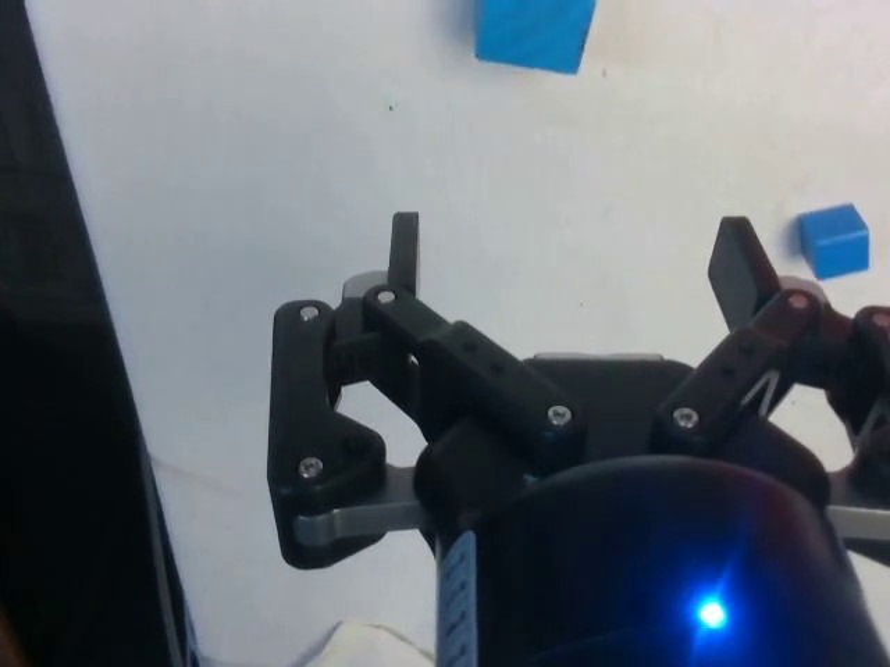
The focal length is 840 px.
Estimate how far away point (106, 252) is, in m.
0.520
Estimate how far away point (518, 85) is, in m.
0.449
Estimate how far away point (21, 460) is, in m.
1.583
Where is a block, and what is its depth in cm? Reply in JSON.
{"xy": [526, 34], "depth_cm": 37.6}
